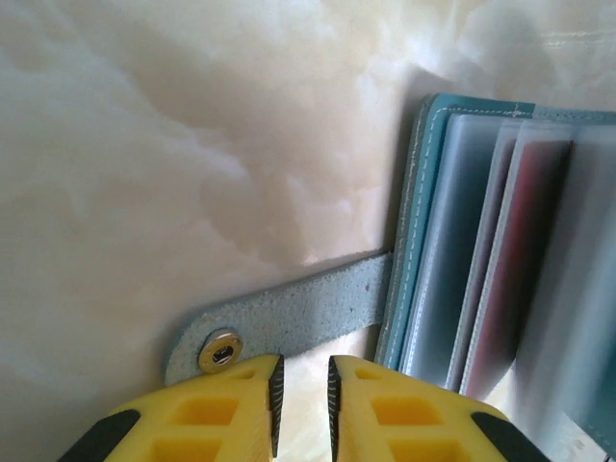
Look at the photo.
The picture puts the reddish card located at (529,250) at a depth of 112 millimeters.
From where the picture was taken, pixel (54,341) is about 62 millimeters away.
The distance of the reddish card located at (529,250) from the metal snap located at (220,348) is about 93 millimeters.
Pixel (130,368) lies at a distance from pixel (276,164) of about 48 millimeters.
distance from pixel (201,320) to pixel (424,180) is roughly 60 millimeters
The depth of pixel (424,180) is 90 millimeters.
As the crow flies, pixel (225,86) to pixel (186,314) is 43 millimeters.
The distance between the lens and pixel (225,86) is 64 millimeters.
